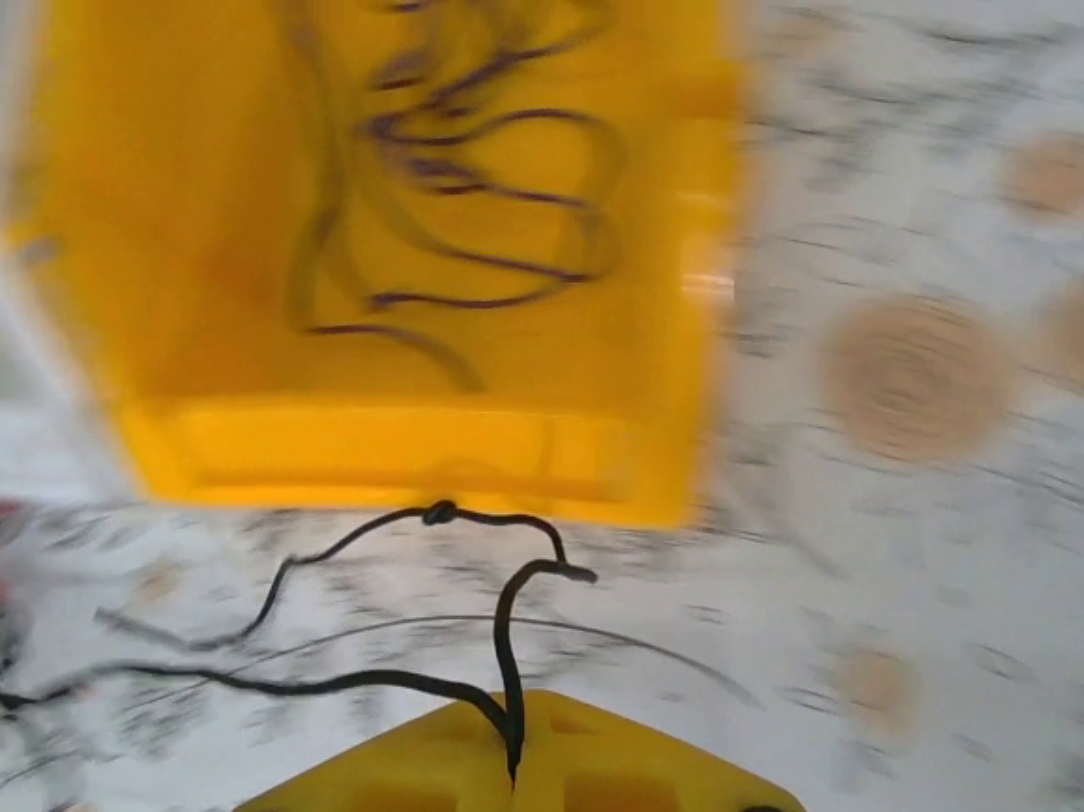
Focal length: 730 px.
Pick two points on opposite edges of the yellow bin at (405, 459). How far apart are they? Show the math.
Physical span ≈ 11.8 cm
Opposite edges: (19, 263), (729, 263)
Apparent span = 729 − 19 = 710 px
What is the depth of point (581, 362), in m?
0.178
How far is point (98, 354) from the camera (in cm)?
13.8
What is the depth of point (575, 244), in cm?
18.4
